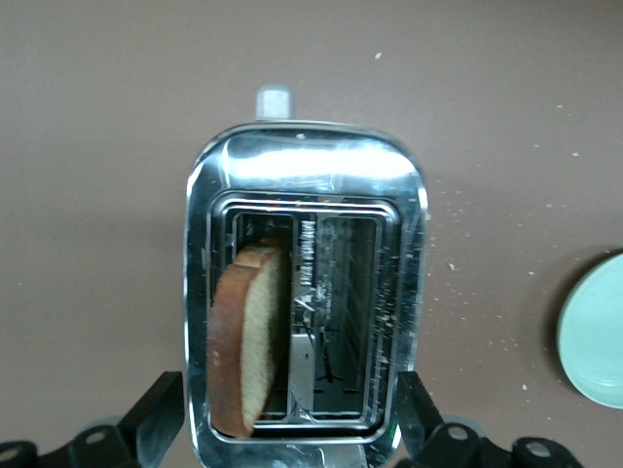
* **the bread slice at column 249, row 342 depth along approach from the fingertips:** 4 cm
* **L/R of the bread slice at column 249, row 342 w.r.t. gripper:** Left
